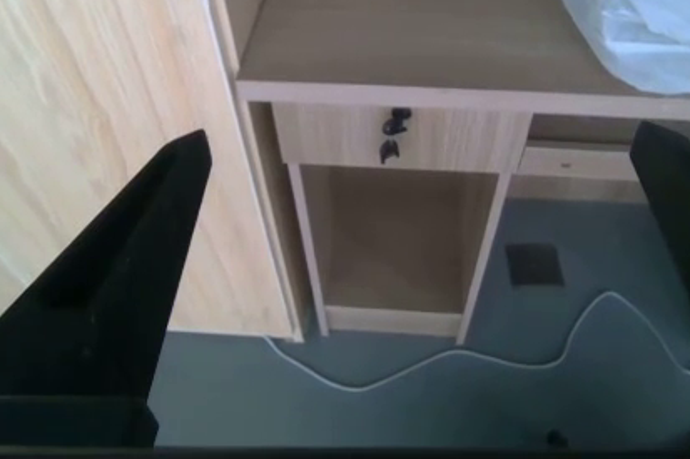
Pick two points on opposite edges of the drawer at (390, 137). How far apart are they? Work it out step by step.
Physical size ≈ 28.6 cm
Opposite edges: (278, 132), (523, 143)
Size in the image = √((523 − 278)² + (143 − 132)²) = 245 px
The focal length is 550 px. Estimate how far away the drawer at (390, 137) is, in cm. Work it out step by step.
Distance = focal length × physical size ÷ size in the image = 550 × 28.6 ÷ 245 = 64.2 cm
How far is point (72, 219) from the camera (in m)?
0.765
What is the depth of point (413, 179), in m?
1.183
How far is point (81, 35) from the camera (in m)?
0.533
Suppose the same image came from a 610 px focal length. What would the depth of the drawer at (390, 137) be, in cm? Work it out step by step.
Distance = focal length × physical size ÷ size in the image = 610 × 28.6 ÷ 245 = 71.2 cm
